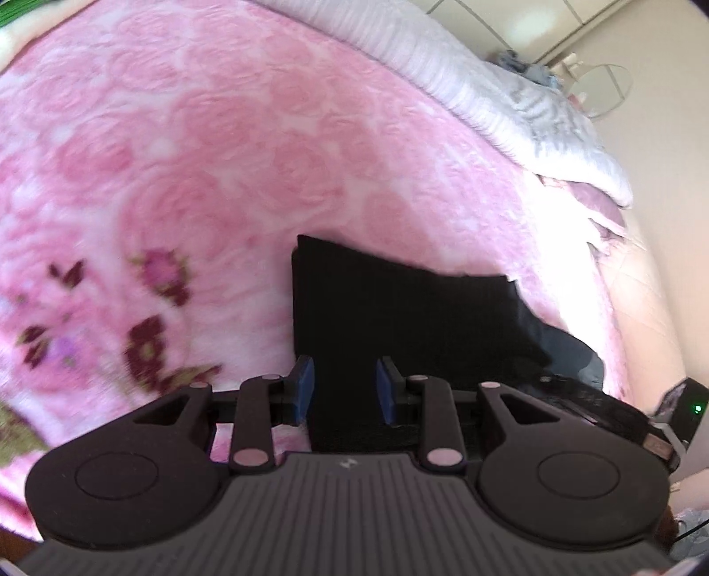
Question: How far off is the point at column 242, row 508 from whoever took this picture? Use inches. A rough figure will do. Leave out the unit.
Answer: 2

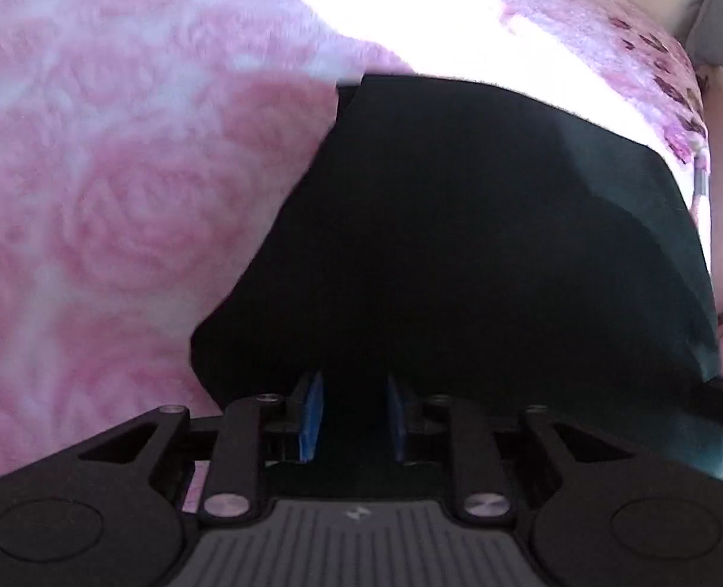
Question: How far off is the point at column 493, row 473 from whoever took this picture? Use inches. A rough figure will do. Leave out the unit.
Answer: 3

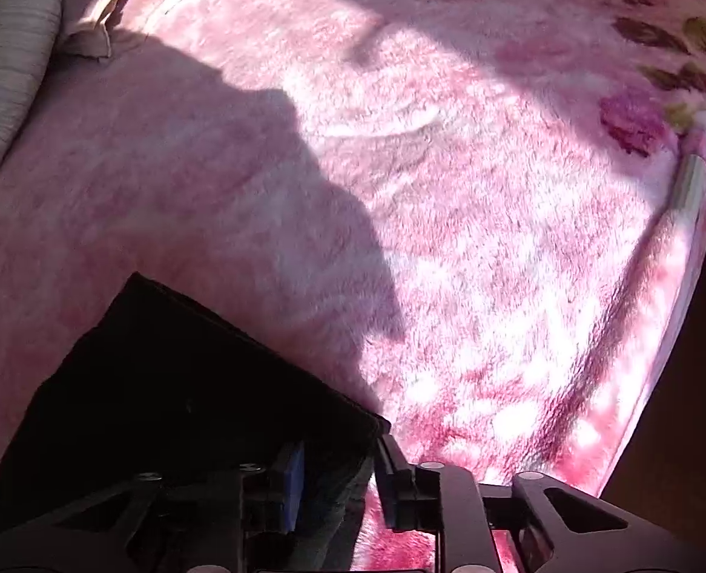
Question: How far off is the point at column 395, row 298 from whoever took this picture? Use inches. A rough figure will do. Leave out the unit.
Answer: 9

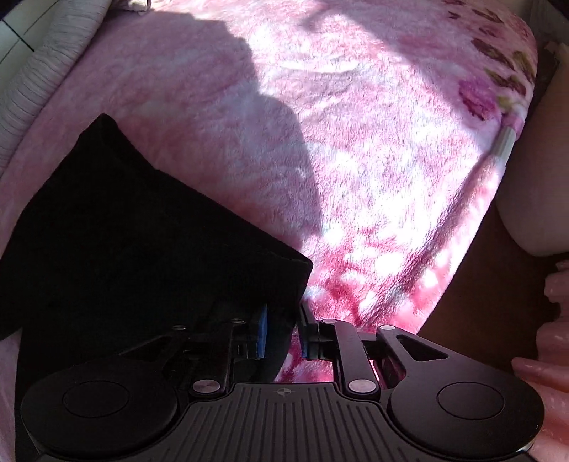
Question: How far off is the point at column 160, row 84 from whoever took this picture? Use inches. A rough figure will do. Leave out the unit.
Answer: 11

